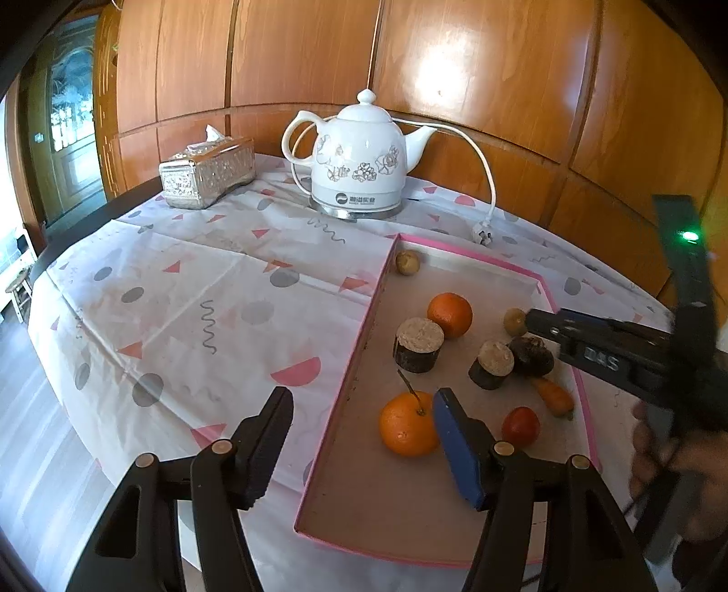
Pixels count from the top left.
The depth of pixel (x=283, y=461) is 0.148 meters.
From pixel (x=283, y=461) to pixel (x=463, y=242) it is 0.314 meters.
In this image, the depth of pixel (x=407, y=285) is roughly 0.280 meters.
Pixel (x=407, y=285) and pixel (x=144, y=235) are 0.400 meters apart.
